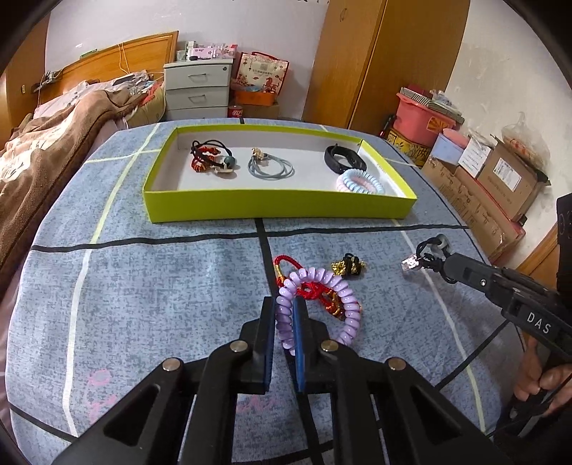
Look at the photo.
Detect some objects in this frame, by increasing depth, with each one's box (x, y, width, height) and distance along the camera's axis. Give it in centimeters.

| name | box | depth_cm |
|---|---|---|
| red braided bracelet | [273, 255, 72, 66] | 14.4 |
| black cord bracelet | [415, 237, 42, 47] | 14.8 |
| red braided bracelet | [191, 147, 30, 26] | 22.0 |
| black cord bracelet | [191, 140, 45, 31] | 22.7 |
| gray cord bracelet | [248, 148, 47, 32] | 25.0 |
| black cord bracelet | [324, 144, 42, 31] | 27.8 |
| pink plastic bucket | [393, 93, 63, 54] | 77.5 |
| white drawer cabinet | [164, 59, 69, 61] | 94.4 |
| cardboard box | [240, 103, 40, 16] | 133.9 |

